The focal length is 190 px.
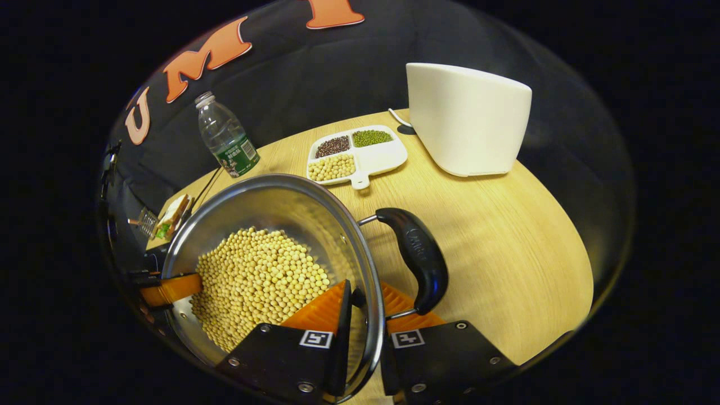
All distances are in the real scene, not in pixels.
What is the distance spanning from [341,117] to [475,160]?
0.439 m

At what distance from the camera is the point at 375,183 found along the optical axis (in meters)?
0.243

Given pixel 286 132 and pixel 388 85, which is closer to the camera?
pixel 388 85

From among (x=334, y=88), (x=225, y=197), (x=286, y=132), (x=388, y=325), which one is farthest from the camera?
(x=286, y=132)

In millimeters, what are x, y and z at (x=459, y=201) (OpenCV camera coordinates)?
(117, -7, 193)

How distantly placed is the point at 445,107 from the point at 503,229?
6.46 inches

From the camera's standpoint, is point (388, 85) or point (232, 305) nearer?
point (232, 305)

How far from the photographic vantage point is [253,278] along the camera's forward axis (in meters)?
0.161

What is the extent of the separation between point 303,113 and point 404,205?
453 mm

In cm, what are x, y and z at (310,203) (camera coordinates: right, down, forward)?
(-4.5, -0.3, 15.3)

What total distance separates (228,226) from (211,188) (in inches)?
12.28

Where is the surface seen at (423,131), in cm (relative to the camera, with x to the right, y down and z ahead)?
(9.7, -13.3, 24.6)

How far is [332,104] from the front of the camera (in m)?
0.445

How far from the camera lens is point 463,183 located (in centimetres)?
20.9

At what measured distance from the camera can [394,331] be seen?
0.068 metres

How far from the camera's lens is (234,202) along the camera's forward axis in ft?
0.589

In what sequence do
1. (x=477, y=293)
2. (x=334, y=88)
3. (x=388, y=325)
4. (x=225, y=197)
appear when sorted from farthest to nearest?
1. (x=334, y=88)
2. (x=225, y=197)
3. (x=477, y=293)
4. (x=388, y=325)

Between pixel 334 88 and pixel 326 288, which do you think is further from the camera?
pixel 334 88

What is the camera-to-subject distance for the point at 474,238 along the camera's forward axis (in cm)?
15.8

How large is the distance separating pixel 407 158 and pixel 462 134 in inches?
4.49

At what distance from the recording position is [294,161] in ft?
1.114

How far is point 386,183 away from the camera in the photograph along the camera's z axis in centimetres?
23.8

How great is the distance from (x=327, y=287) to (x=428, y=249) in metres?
0.111
